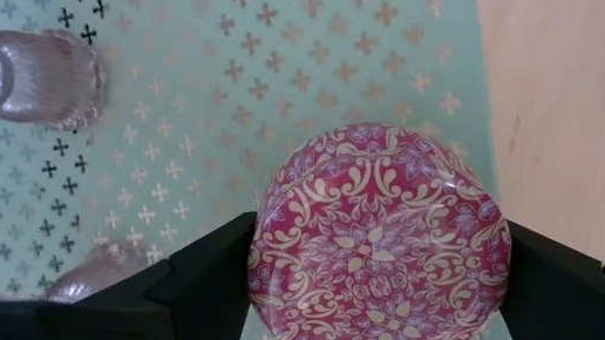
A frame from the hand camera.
> Depth of the pink patterned candle stick holder at (380, 242) from the viewer?
Options: 8.1 cm | 5.1 cm
8.1 cm
> Roughly how far is the pink patterned candle stick holder at (380, 242) from the spot at (474, 266) in the actual scene?
Options: 2.2 cm | 1.1 cm
2.2 cm
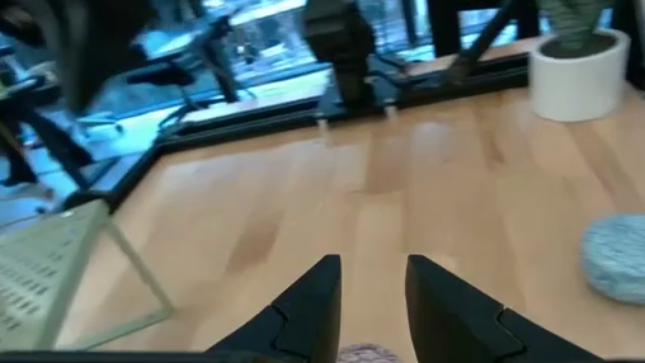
> Depth of the spot at (445, 151) from the viewer?
Options: 51.5 cm | 16.1 cm | 28.8 cm
51.5 cm
> Roughly how far is the spot at (255, 154) from the spot at (564, 224) in the actual scene?
Options: 44.9 cm | 26.4 cm
44.9 cm
